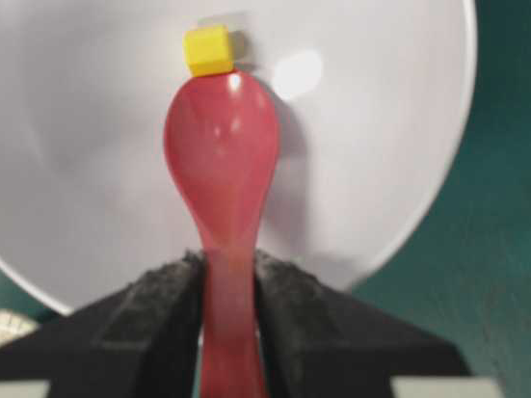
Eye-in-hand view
Looking at the picture, what's the actual width of the block @ (208, 51)? I need it in inches. Digits only.
0.6

Work out how far the bowl @ (62, 144) is from the block @ (208, 51). I need it in inches. Digits only.
2.3

